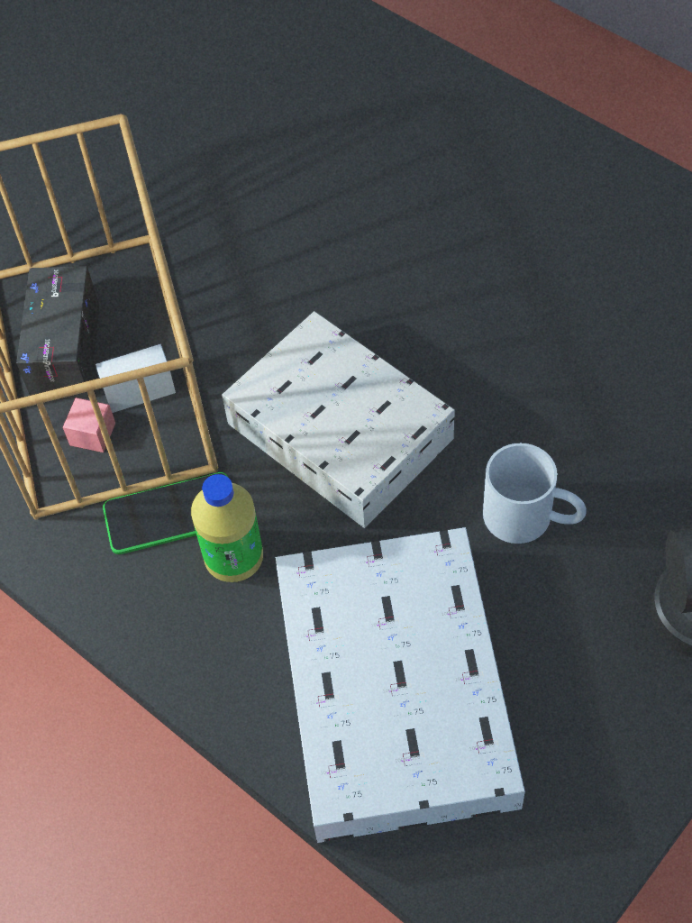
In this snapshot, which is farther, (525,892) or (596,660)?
(596,660)

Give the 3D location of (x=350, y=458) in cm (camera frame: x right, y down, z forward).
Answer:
(0.5, -0.3, 154.8)

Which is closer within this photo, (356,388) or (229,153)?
(356,388)

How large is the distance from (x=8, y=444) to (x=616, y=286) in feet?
2.425

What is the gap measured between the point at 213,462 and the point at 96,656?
250 mm

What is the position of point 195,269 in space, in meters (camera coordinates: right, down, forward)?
(-0.185, -0.235, 1.771)

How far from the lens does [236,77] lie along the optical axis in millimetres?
1941

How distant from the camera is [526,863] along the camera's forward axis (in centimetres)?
137.6

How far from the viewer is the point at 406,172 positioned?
1.838m

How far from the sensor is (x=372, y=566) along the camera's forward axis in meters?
1.489

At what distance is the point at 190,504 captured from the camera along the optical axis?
1.589 meters

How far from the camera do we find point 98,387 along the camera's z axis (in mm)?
1426

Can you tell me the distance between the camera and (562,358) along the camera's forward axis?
1678mm

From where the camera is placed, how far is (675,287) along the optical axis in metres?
1.725

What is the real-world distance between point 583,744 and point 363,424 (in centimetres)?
41.0

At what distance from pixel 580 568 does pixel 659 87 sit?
1539mm

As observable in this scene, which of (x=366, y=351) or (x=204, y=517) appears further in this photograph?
(x=366, y=351)
